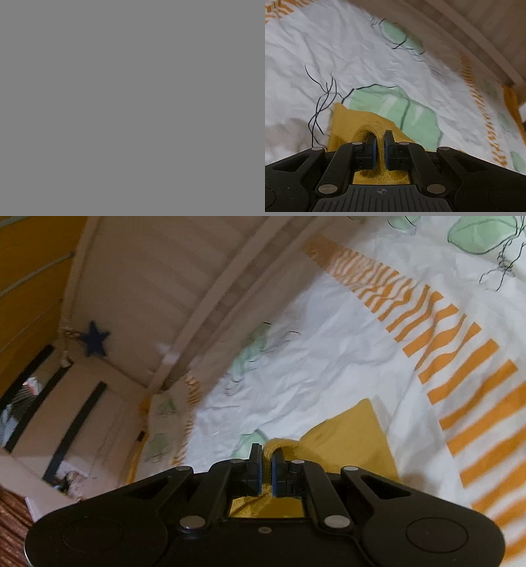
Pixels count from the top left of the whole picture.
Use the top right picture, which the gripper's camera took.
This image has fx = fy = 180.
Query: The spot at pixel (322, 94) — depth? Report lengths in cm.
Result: Roughly 29.6 cm.
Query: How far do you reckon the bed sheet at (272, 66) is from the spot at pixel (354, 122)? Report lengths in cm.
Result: Approximately 17.1 cm.
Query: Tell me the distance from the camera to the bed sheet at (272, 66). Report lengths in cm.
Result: Around 25.5 cm.
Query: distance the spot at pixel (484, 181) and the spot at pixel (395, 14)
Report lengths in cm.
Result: Straight line: 88.3 cm.
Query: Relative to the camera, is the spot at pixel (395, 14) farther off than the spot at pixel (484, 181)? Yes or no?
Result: Yes.
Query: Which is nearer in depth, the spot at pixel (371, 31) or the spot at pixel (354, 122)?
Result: The spot at pixel (354, 122), it seems.
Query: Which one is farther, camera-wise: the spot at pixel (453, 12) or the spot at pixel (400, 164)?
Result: My answer is the spot at pixel (453, 12).
